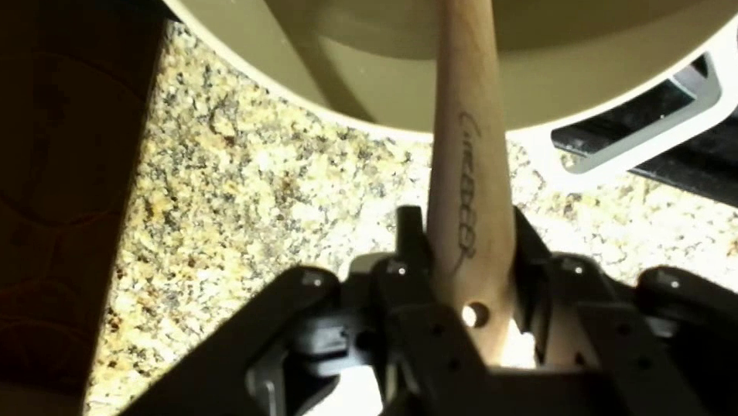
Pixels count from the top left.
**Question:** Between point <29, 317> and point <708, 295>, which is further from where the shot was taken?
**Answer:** It would be point <29, 317>.

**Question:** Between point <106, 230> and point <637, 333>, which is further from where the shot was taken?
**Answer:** It would be point <106, 230>.

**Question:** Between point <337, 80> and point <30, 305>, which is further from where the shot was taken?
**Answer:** It would be point <30, 305>.

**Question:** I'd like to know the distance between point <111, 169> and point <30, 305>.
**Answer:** About 0.43 metres apart.

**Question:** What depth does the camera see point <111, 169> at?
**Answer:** The depth is 1.25 metres.

